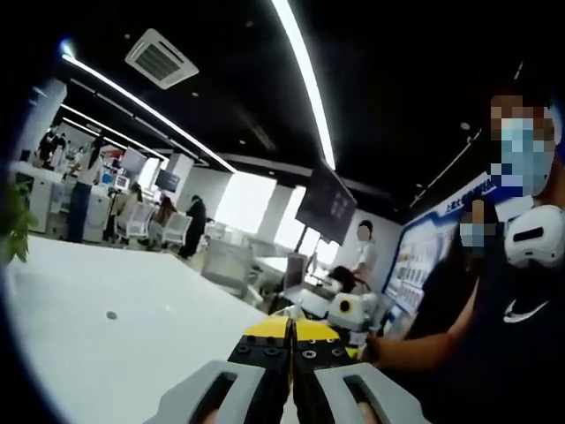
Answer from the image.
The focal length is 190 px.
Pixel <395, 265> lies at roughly 3.847 metres from the camera.
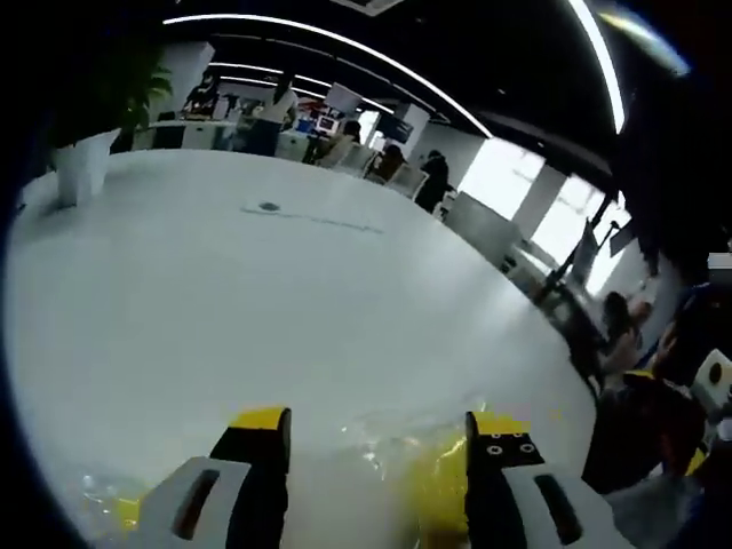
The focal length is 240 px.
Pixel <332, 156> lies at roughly 2.278 metres from the camera.
